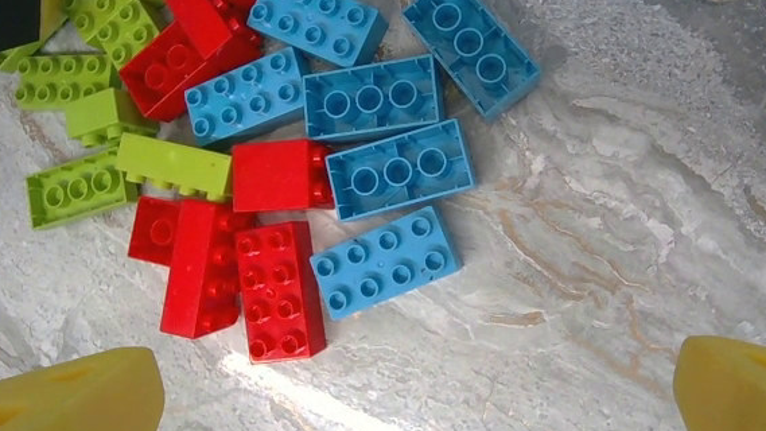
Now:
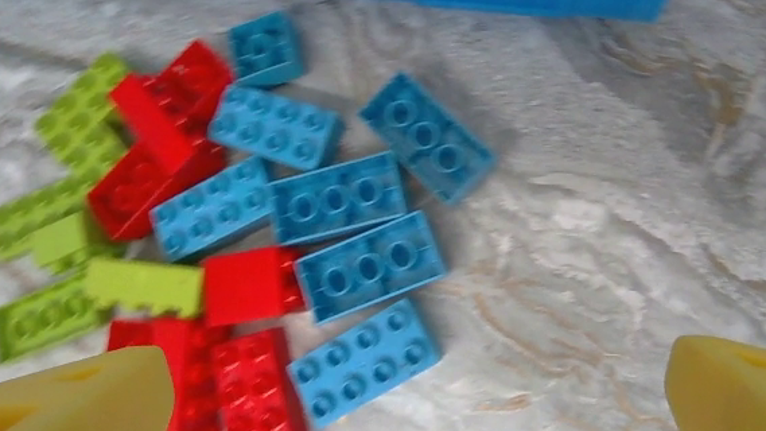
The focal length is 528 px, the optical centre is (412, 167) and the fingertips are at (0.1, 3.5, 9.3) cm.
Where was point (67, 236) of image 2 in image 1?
[100, 111]
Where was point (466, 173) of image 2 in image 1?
[507, 86]
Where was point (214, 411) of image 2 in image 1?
[235, 293]
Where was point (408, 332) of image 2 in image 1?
[430, 239]
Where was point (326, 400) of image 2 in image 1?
[343, 295]
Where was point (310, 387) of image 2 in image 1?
[328, 280]
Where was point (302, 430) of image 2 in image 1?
[317, 320]
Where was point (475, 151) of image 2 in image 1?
[519, 65]
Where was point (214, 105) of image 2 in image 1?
out of view
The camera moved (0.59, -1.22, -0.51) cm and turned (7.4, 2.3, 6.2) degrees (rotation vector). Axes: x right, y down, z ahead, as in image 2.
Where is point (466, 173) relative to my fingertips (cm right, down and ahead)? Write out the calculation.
In image 1: (507, 86)
Lens distortion: small
Without the rotation = (507, 86) rotated by (-7.4, -2.3, -6.2) degrees = (479, 147)
Disparity in y = 147 − 173 = -26 px
Pixels from centre = 147 − 167 = -20 px
Depth = (focal length × move down − pixels from centre × move ahead) ÷ disparity = (528 × (-1.22) − (-20) × (-0.51)) ÷ (-26) = (-644.16 − 10.2) ÷ (-26) = -654.36 ÷ (-26) = 25.2 cm
Right of the camera = (x − centre x) × depth ÷ focal length = (466 − 412) × 25.2 ÷ 528 = 2.6 cm
Down from the camera = (y − centre y) × depth ÷ focal length = (173 − 167) × 25.2 ÷ 528 = 0.3 cm
Offset = (right, down, depth) − fingertips = (2.6, 0.3, 25.2) − (0.1, 3.5, 9.3) = (2.5, -3.2, 15.9) cm
Would closing now pinch that exact spot? no
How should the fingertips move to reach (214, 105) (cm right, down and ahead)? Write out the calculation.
In image 1: out of view, so can't triangulate
Depth ≈ 27.9 cm
Right of the camera = (x − centre x) × depth ÷ focal length = (214 − 412) × 27.9 ÷ 528 = -10.5 cm
Down from the camera = (y − centre y) × depth ÷ focal length = (105 − 167) × 27.9 ÷ 528 = -3.3 cm
Offset = (right, down, depth) − fingertips = (-10.5, -3.3, 27.9) − (0.1, 3.5, 9.3) = (-10.6, -6.8, 18.6) cm
Would closing now pinch that exact spot? no
